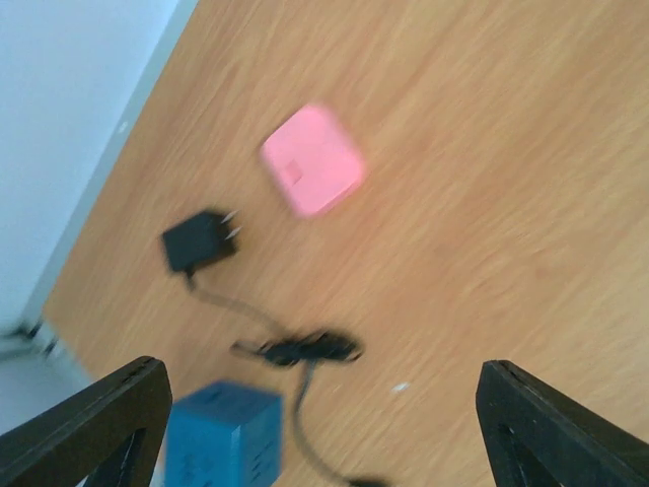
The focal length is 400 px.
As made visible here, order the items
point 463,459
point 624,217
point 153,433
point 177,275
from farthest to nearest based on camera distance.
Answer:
point 177,275 > point 463,459 > point 624,217 > point 153,433

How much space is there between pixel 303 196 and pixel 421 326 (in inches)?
4.45

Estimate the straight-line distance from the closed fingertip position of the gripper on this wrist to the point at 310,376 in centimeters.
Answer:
19.3

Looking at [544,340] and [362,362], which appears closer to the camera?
[544,340]

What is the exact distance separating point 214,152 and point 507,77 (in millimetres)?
213

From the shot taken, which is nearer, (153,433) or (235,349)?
(153,433)

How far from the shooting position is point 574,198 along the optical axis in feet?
0.715

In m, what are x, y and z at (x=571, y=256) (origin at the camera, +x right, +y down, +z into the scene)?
(0.139, 0.009, 0.218)

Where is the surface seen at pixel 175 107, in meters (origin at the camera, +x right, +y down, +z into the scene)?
(-0.121, -0.112, 0.330)

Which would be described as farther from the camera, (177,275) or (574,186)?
(177,275)

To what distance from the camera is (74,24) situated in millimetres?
299

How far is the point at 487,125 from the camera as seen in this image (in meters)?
0.236

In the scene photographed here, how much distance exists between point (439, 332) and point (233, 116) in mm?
218

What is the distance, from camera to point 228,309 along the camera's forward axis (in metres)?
0.306

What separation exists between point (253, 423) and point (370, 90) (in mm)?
228

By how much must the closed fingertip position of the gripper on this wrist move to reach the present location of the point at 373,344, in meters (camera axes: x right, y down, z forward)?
(0.034, 0.034, 0.166)

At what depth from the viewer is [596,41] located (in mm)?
215

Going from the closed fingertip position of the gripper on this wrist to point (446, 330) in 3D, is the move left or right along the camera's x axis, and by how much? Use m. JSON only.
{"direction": "right", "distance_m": 0.076}

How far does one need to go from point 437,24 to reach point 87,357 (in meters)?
0.399

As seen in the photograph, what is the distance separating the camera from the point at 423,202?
25.0 cm

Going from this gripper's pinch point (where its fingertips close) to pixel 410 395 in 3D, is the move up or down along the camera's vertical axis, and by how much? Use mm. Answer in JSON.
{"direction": "down", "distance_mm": 64}

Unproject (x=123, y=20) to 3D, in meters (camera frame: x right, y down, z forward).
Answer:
(-0.163, -0.181, 0.324)

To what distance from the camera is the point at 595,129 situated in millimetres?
214

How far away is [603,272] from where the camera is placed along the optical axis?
212 mm

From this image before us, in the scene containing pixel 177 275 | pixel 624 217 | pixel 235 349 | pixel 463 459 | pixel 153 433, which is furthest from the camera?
pixel 177 275

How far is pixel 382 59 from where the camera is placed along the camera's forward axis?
262mm

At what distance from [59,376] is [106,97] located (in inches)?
11.69
